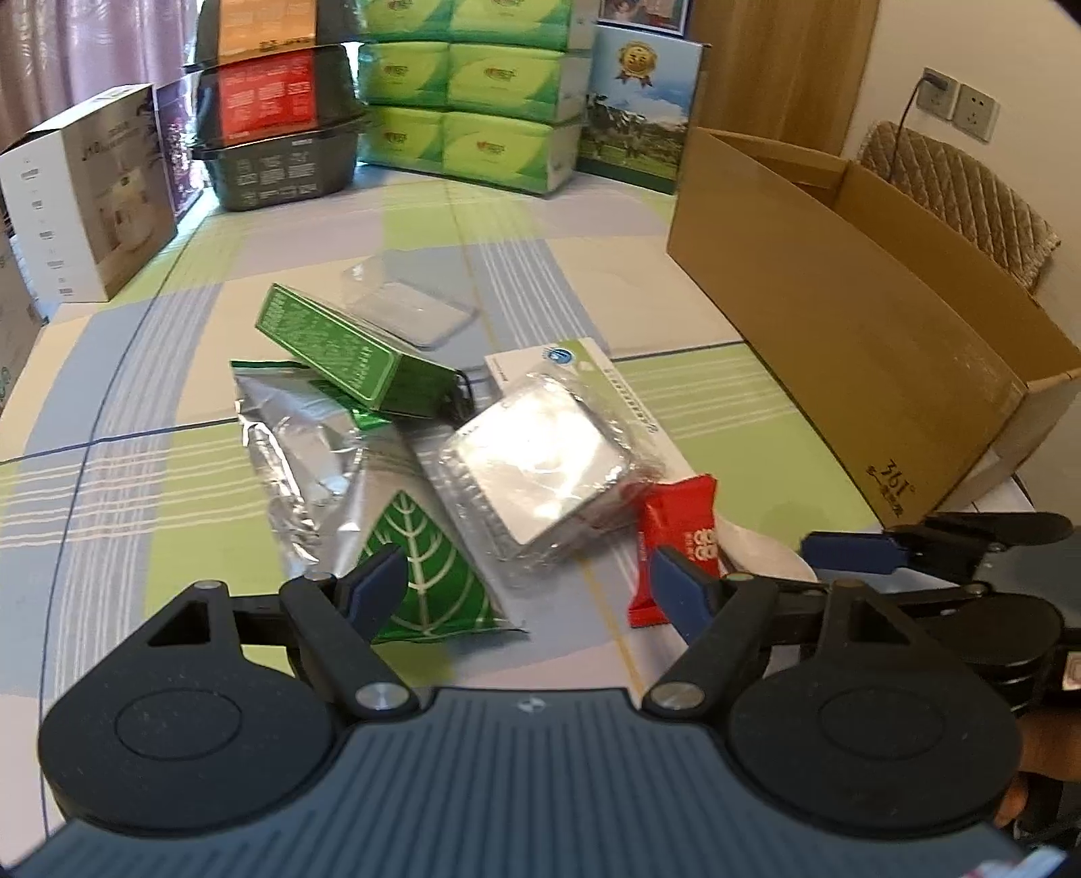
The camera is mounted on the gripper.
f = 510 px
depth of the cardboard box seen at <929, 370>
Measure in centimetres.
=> about 20.1 centimetres
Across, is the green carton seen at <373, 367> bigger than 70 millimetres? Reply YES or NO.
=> NO
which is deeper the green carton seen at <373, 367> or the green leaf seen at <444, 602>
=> the green carton
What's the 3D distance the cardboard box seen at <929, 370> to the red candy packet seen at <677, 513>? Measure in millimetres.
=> about 158 millimetres
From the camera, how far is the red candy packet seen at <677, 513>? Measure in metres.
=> about 0.209 metres
